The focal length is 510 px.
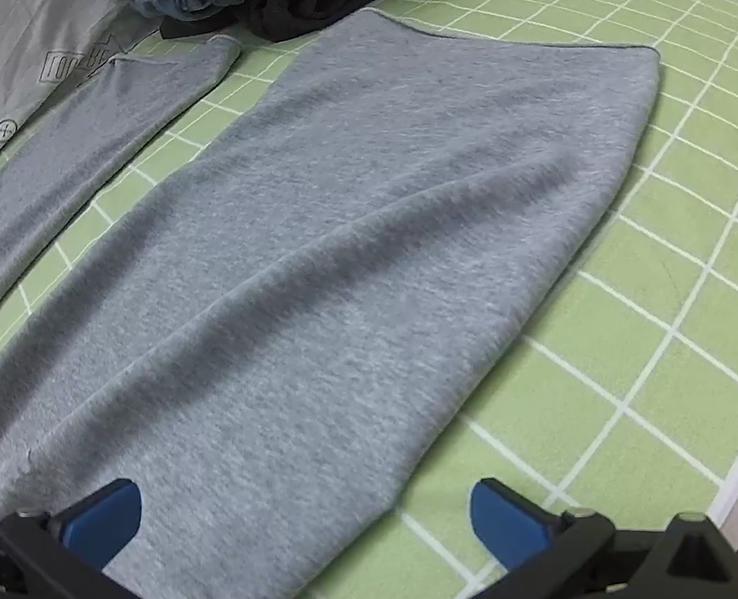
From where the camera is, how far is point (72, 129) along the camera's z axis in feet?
1.416

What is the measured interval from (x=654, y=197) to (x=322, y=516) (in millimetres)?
196

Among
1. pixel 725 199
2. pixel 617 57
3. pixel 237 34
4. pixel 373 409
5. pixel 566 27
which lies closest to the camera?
pixel 373 409

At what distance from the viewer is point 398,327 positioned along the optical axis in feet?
0.629

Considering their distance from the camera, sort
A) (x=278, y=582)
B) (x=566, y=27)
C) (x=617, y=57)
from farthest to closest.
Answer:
(x=566, y=27)
(x=617, y=57)
(x=278, y=582)

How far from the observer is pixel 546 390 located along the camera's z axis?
170 millimetres

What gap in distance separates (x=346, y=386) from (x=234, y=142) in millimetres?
196

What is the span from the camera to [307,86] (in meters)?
0.315

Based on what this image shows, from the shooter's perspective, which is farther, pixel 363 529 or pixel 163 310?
pixel 163 310

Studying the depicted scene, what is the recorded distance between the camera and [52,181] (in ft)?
1.234

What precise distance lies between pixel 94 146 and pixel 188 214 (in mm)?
186

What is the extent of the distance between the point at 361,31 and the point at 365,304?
268 millimetres

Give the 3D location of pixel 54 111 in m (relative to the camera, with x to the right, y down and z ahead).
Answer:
(-0.355, -0.232, 0.491)

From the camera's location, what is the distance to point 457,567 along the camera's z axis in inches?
5.56

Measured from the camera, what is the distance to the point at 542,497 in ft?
0.485

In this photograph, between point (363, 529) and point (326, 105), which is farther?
point (326, 105)

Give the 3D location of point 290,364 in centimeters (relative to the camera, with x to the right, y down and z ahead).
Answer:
(-3.0, 2.5, 19.5)

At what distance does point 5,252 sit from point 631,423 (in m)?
0.406

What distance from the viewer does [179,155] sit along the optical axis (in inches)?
12.91

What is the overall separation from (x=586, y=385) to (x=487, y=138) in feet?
0.449

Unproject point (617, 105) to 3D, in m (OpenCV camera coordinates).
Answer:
(0.137, -0.108, 0.244)

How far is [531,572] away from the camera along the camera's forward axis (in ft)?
0.220

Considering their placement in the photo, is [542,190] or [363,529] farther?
[542,190]
